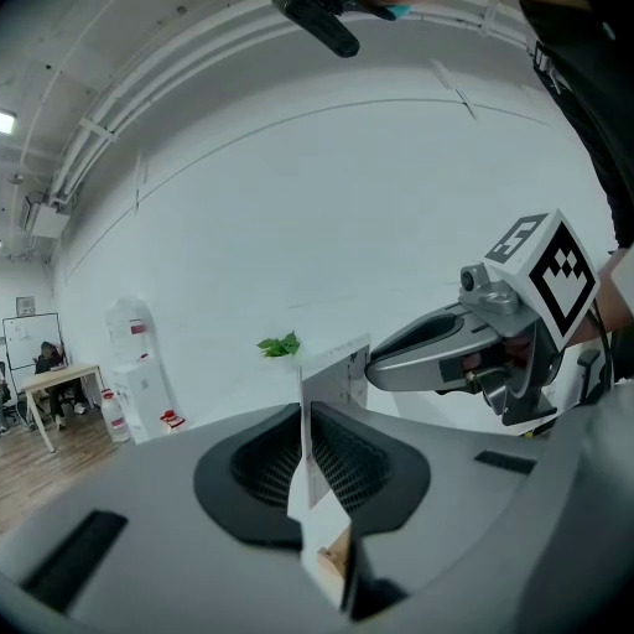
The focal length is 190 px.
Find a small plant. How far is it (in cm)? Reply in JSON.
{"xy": [282, 347], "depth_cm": 83.3}
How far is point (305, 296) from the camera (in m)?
0.840
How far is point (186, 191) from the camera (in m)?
0.928
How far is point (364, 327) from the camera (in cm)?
79.5
